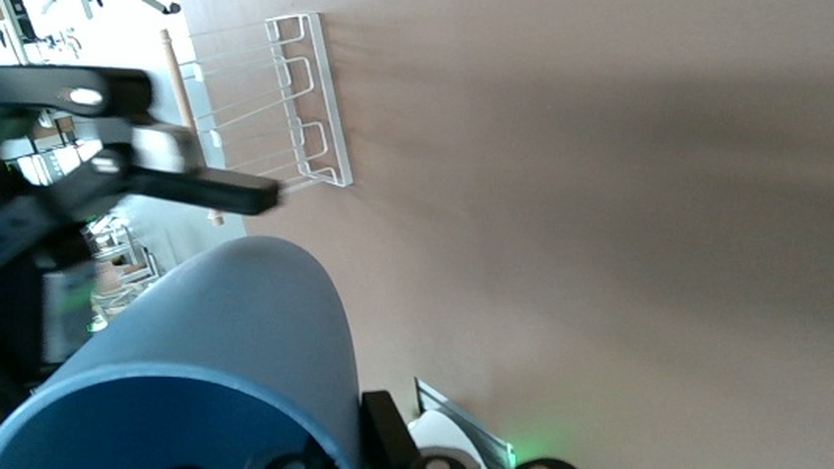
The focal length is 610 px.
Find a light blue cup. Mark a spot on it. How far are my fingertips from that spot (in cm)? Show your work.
Where the fingertips would meet: pixel (367, 424), depth ≈ 16.4 cm
Light blue cup: pixel (227, 366), depth ≈ 11.7 cm
Forward = object depth - fingertip depth = 11.7 - 16.4 = -4.7 cm
Right of the fingertips ≈ -2.4 cm
Down from the fingertips ≈ -2.8 cm
Distance = √(forward² + right² + down²) = √((-4.7)² + (-2.4)² + (-2.8)²) = 6.0 cm
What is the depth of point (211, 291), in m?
0.15
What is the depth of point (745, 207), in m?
0.39
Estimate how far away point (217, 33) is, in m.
1.05
